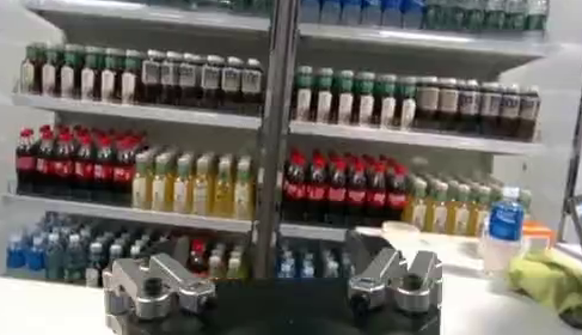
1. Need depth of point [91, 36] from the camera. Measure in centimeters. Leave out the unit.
162.2
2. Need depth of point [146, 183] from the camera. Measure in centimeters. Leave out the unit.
136.2
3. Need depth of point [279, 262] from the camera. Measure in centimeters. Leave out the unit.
142.7
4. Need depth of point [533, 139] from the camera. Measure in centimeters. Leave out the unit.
146.9
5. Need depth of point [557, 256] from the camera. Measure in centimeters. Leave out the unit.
88.1
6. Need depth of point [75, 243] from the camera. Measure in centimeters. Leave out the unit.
135.6
